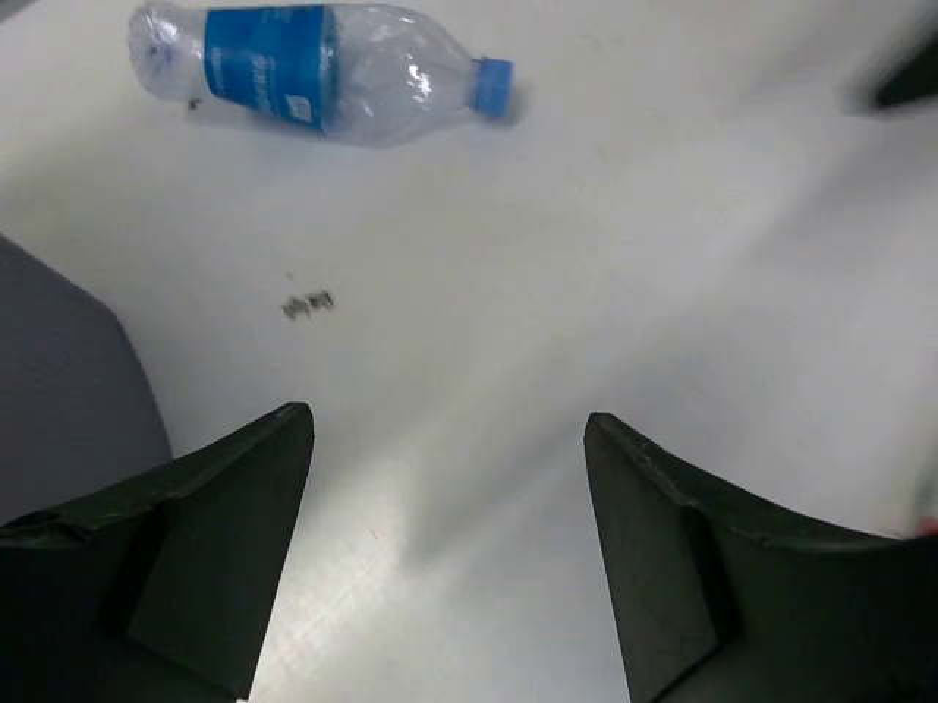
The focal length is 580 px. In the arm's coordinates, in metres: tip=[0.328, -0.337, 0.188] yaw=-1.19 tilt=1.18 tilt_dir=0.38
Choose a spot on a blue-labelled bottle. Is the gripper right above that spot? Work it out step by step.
Blue-labelled bottle: at (370, 73)
Where the gripper would land: (458, 479)
Offset right in the picture ≈ -0.060 m
Offset up in the picture ≈ 0.260 m
Picture right, in the arm's axes = (cos(yaw), sin(yaw)) = (cos(-1.19), sin(-1.19)) = (0.372, -0.928)
Picture up, in the arm's axes = (-sin(yaw), cos(yaw)) = (0.928, 0.372)
Move = offset right × picture right + offset up × picture up = -0.060 × (0.372, -0.928) + 0.260 × (0.928, 0.372) = (0.219, 0.152) m
Target = tip + move = (0.328, -0.337) + (0.219, 0.152) = (0.547, -0.185) m
Distance to move = √(0.219² + 0.152²) = 0.267 m
Lined up (within 0.02 m)? 0.267 ≥ 0.02, so no
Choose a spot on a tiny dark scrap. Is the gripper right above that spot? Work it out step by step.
Tiny dark scrap: at (320, 300)
Where the gripper would land: (458, 479)
Offset right in the picture ≈ -0.083 m
Offset up in the picture ≈ 0.103 m
Picture right, in the arm's axes = (cos(yaw), sin(yaw)) = (cos(-1.19), sin(-1.19)) = (0.372, -0.928)
Picture up, in the arm's axes = (-sin(yaw), cos(yaw)) = (0.928, 0.372)
Move = offset right × picture right + offset up × picture up = -0.083 × (0.372, -0.928) + 0.103 × (0.928, 0.372) = (0.065, 0.115) m
Target = tip + move = (0.328, -0.337) + (0.065, 0.115) = (0.393, -0.222) m
Distance to move = √(0.065² + 0.115²) = 0.132 m
Lined up (within 0.02 m)? 0.132 ≥ 0.02, so no
